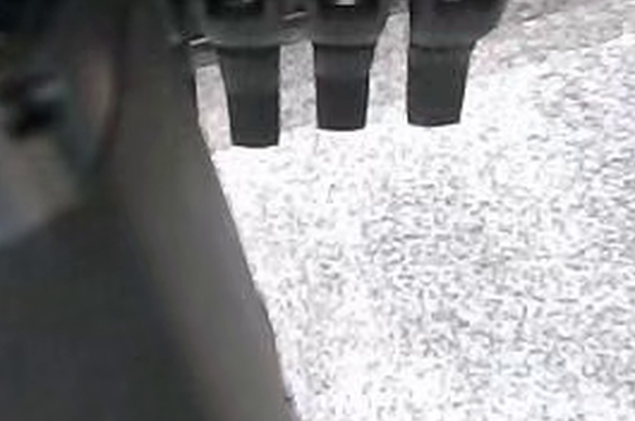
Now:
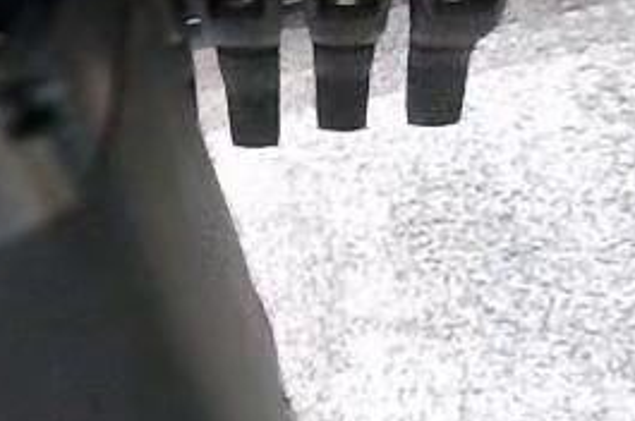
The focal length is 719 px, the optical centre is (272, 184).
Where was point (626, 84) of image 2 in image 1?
[588, 90]
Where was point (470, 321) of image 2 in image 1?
[446, 335]
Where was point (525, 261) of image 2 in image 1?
[497, 272]
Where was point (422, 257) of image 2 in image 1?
[396, 273]
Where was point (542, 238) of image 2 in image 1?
[513, 247]
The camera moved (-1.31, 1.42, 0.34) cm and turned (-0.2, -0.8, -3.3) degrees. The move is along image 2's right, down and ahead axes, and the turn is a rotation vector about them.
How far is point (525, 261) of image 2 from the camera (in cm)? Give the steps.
Same point in image 1: (497, 272)
Lens distortion: small
Without the rotation = (497, 272) rotated by (0.2, 0.8, 3.3) degrees = (503, 283)
Parallax in x = 503 - 525 = -22 px
Pixels from centre = 503 - 272 = 231 px
Depth = (focal length × move right - pixels from centre × move ahead) / parallax = (719 × (-1.31) - 231 × 0.34) / (-22) = (-941.89 - 78.54) / (-22) = -1020.43 / (-22) = 46.4 cm
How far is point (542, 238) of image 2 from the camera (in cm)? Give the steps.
Same point in image 1: (513, 247)
Lens distortion: small
Without the rotation = (513, 247) rotated by (0.2, 0.8, 3.3) degrees = (520, 259)
Parallax in x = 520 - 542 = -22 px
Pixels from centre = 520 - 272 = 248 px
Depth = (focal length × move right - pixels from centre × move ahead) / parallax = (719 × (-1.31) - 248 × 0.34) / (-22) = (-941.89 - 84.32) / (-22) = -1026.21 / (-22) = 46.6 cm
